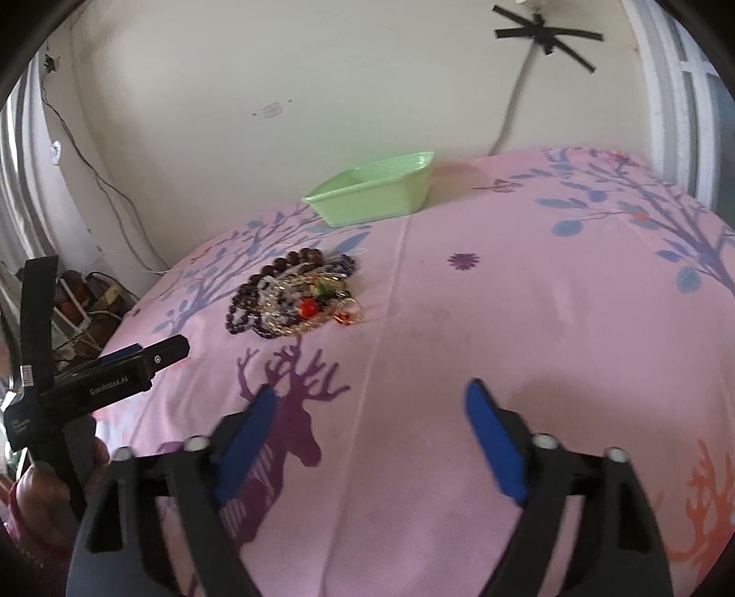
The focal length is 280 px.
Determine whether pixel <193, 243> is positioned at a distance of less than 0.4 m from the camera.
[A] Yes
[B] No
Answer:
[B]
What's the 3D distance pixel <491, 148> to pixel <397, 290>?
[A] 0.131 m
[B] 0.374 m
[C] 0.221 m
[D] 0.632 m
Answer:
[B]
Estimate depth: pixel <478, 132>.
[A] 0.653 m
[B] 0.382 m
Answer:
[B]
